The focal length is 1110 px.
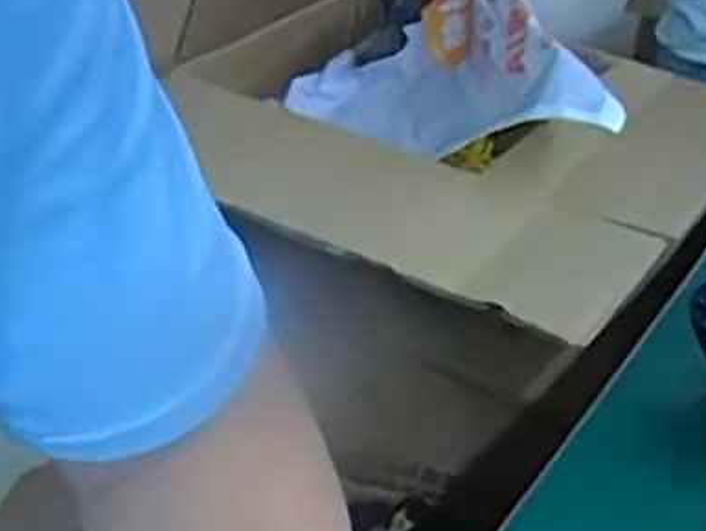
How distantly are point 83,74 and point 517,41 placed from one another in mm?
721

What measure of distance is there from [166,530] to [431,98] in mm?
739

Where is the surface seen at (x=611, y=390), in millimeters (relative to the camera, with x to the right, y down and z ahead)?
(125, 61, 538)

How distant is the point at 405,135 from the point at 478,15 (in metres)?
0.124

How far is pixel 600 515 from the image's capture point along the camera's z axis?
1.623ft

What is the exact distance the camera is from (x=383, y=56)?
3.615ft

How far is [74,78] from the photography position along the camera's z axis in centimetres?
29.2

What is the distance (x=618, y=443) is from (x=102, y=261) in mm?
296

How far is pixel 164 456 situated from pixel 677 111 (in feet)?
3.010

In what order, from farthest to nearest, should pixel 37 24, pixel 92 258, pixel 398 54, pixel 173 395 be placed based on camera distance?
pixel 398 54, pixel 173 395, pixel 92 258, pixel 37 24

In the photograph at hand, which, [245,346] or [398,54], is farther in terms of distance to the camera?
[398,54]

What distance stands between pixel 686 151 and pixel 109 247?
93.2 centimetres

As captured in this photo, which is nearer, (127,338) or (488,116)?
(127,338)

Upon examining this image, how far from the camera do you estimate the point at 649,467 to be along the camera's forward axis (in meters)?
0.506

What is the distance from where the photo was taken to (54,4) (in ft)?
0.927

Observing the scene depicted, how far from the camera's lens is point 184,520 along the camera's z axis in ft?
1.125

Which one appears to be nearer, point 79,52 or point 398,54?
point 79,52

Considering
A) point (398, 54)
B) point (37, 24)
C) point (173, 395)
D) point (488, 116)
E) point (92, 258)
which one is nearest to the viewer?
point (37, 24)

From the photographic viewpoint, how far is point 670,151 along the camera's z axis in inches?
45.21

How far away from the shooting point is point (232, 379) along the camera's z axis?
1.177 ft

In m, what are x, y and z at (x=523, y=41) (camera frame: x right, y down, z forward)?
(0.144, -0.190, 0.963)

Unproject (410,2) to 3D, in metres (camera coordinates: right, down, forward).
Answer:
(0.056, -0.257, 1.107)

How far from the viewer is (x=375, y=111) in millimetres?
1079
